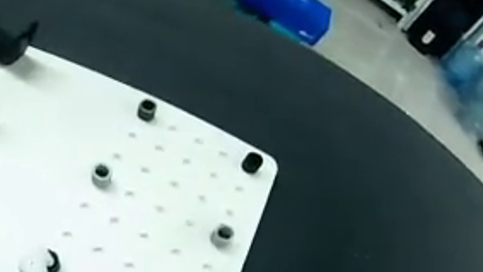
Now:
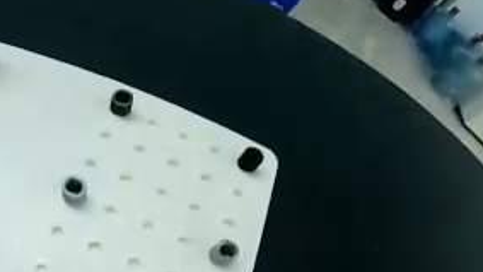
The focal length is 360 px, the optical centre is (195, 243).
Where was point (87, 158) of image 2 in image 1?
[114, 152]
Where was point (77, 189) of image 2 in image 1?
[104, 173]
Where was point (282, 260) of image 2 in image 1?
[276, 251]
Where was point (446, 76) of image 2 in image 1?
[472, 110]
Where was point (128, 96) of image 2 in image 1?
[153, 105]
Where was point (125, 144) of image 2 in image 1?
[147, 143]
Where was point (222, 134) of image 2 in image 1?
[231, 141]
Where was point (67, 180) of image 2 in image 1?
[97, 166]
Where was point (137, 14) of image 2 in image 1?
[165, 36]
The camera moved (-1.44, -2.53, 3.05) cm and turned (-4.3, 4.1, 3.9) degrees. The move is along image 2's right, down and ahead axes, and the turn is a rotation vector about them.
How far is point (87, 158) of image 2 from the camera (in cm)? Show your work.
Match in image 1: (114, 152)
Lens distortion: too large to triangulate
Depth: about 17.9 cm
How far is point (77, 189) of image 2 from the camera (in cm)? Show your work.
Match in image 1: (104, 173)
Lens distortion: too large to triangulate
Depth: about 16.6 cm
